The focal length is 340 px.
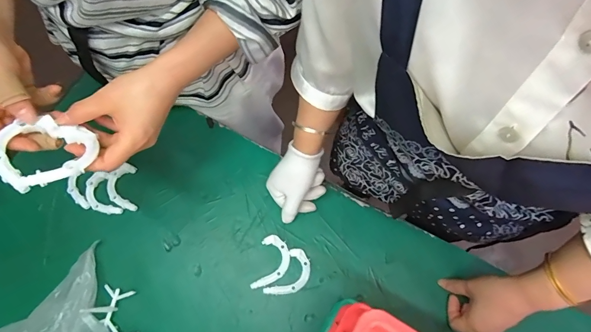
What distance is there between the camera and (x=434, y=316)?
0.512 m

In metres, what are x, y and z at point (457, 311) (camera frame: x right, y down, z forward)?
(0.241, 0.216, 0.502)

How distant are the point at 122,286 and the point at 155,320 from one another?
0.074 m

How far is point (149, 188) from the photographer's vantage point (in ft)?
1.892

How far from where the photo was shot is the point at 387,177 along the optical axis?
1.744 feet

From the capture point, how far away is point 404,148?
36.1 centimetres

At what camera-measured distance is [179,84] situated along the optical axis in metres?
0.367

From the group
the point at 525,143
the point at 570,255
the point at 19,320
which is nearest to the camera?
the point at 525,143

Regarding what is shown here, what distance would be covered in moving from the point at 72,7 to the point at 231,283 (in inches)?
16.65

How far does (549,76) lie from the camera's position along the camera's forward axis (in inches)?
7.74

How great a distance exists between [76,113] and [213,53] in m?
0.155

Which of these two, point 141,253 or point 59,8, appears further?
point 141,253

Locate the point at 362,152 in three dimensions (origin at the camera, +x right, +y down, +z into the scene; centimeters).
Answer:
(10.6, -2.2, 53.5)

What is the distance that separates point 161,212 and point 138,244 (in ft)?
0.195

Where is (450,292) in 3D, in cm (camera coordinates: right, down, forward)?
(23.9, 19.6, 52.2)

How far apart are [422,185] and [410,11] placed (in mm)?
260

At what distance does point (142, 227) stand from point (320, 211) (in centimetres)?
29.3

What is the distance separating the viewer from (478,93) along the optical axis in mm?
223

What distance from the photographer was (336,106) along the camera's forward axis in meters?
0.454

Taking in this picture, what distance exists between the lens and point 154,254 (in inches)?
21.43

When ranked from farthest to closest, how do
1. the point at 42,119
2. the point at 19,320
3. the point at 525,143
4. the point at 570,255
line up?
1. the point at 19,320
2. the point at 570,255
3. the point at 42,119
4. the point at 525,143

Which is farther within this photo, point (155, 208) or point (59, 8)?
point (155, 208)
